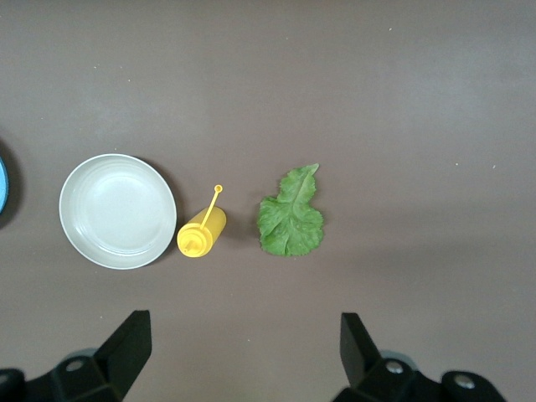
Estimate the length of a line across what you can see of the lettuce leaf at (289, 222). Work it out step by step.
Actual size: about 14.2 cm
Endpoints: (286, 175), (292, 256)
Size in pixels = sqrt((292 - 286)^2 + (256 - 175)^2) = 81 px
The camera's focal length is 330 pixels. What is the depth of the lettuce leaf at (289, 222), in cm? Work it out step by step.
Depth = focal length * actual size / size in pixels = 330 * 14.2 / 81 = 57.9 cm
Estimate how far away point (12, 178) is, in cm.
55.9
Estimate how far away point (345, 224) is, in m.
0.567
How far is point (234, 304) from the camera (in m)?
0.593
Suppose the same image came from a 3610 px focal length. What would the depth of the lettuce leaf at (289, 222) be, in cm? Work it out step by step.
Depth = focal length * actual size / size in pixels = 3610 * 14.2 / 81 = 632.9 cm
